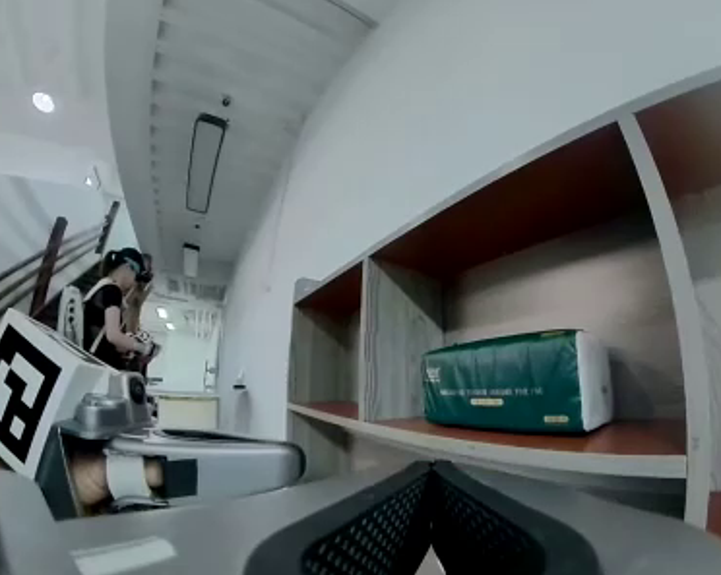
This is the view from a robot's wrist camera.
From the lens, the pack at column 516, row 382 is about 19 centimetres away.
In the depth comparison of the surface at column 293, row 109 and the surface at column 181, row 188, the closer one is the surface at column 293, row 109.
Relative to the camera, the surface at column 334, row 138 sits at a depth of 119 centimetres.
The distance from the camera to the surface at column 530, row 124 is 34 centimetres.
The z-distance from the camera to the surface at column 229, row 103 is 196 centimetres.
The camera sees the surface at column 307, row 275 at a depth of 104 centimetres.
The distance between the lens and the surface at column 254, row 206 is 310 centimetres.
Measured point to point, the surface at column 293, row 109 and the surface at column 181, row 188 are 156 centimetres apart.
